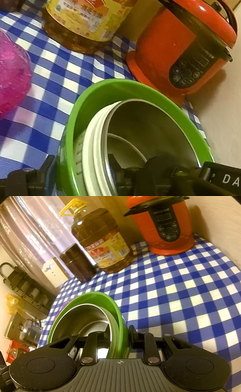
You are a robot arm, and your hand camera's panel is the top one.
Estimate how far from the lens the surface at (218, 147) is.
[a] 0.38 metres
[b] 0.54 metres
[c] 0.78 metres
b
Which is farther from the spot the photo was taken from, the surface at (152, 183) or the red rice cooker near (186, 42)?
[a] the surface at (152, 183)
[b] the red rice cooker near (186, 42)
b
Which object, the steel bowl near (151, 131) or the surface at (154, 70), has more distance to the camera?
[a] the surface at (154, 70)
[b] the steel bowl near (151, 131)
a
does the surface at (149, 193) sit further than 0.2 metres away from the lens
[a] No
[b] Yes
a
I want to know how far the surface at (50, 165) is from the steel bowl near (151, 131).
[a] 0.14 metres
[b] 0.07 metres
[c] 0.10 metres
c
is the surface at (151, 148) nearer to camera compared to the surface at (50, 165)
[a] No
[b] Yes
a
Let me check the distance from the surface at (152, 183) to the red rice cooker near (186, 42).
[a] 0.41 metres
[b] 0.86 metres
a
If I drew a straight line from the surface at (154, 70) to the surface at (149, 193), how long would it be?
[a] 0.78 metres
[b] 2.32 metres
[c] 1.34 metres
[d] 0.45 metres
d
